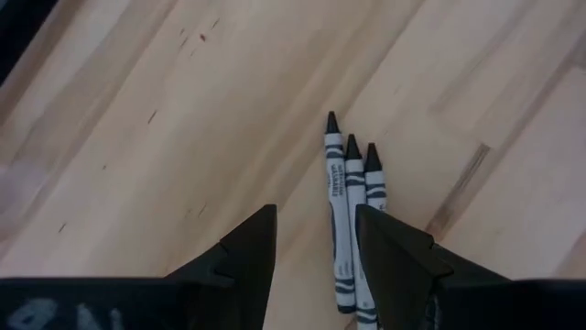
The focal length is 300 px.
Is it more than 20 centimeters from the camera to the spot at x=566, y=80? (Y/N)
N
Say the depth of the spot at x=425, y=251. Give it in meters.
Around 0.070 meters
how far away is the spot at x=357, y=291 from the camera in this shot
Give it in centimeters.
Around 13.6 centimeters
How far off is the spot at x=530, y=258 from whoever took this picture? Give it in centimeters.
Around 12.9 centimeters
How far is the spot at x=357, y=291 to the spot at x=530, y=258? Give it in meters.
Around 0.077 meters
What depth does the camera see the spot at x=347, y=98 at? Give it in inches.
Around 5.7 inches
